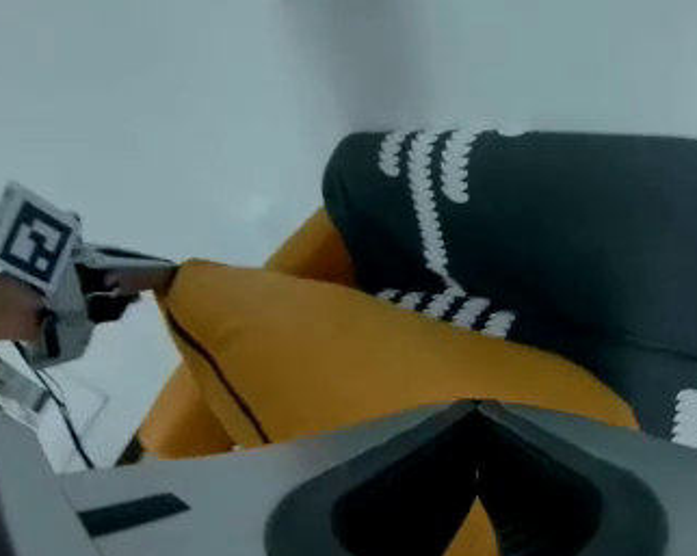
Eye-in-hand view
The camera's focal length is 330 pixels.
Q1. How far is the spot at column 453, row 7 from where the picture was taken?
A1. 29.7 cm

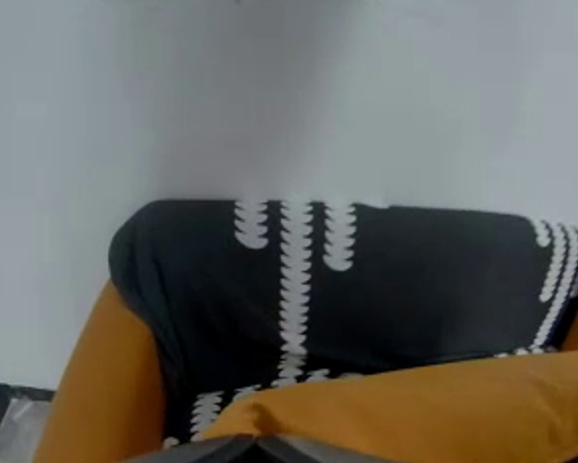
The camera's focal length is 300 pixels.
Q2. How far is the spot at column 275, row 267 from where the picture was taken?
A2. 41.4 cm

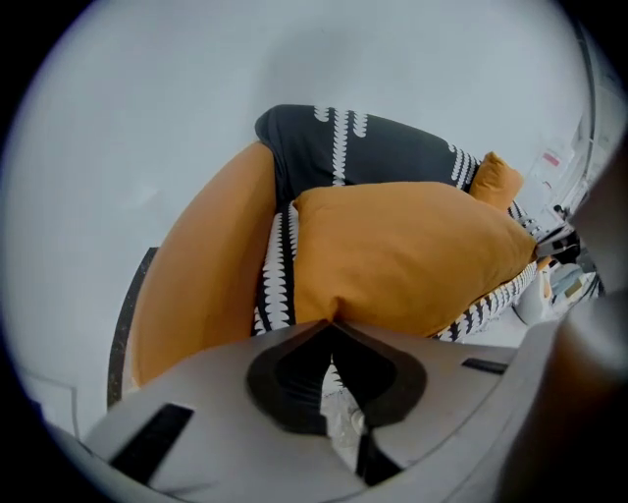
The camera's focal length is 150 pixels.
Q3. How far is the spot at column 291, row 307 from where the picture was taken?
A3. 22.5 cm

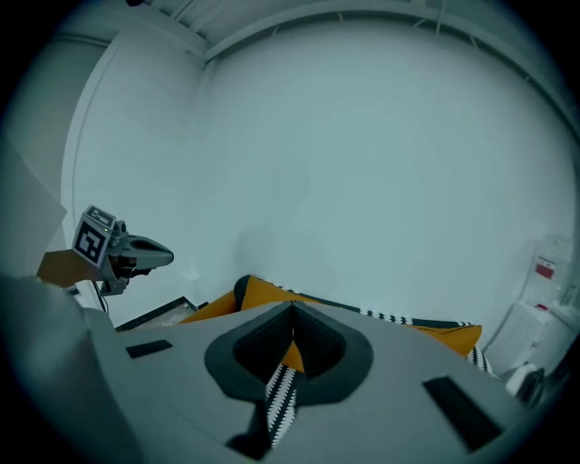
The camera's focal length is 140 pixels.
Q4. How far is the spot at column 211, row 127 from where the picture was taken?
A4. 83.4 cm

